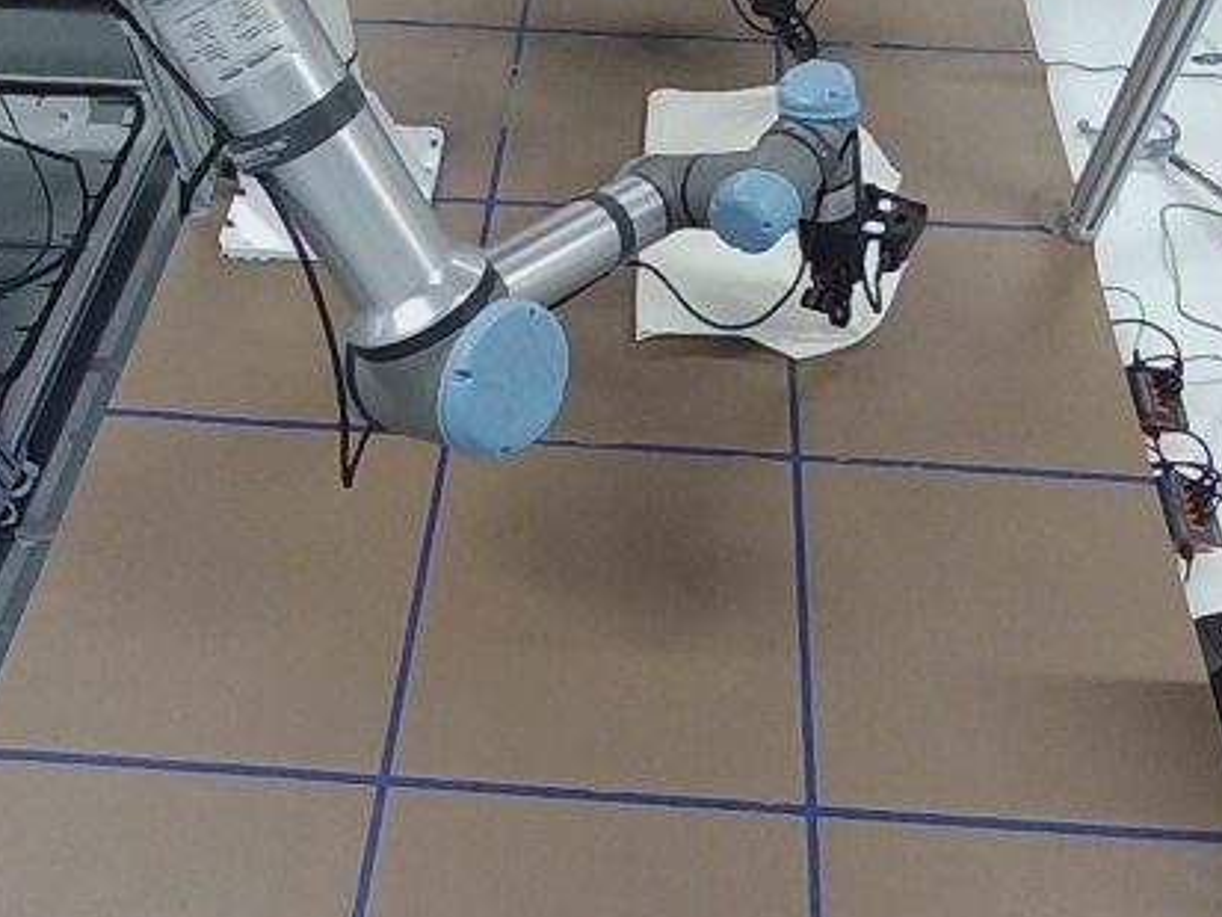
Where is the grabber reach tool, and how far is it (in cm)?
(1164, 137), 171.3 cm
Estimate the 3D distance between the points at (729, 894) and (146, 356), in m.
0.907
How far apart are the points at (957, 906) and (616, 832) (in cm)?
30.5
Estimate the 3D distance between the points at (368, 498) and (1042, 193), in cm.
100.0
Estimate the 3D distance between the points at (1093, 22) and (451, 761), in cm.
171.6
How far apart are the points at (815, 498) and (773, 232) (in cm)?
33.1
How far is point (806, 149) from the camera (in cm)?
102.1
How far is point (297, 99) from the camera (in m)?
0.658
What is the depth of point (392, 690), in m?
1.079
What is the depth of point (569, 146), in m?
1.557
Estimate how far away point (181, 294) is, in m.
1.379
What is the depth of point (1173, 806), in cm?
101.1
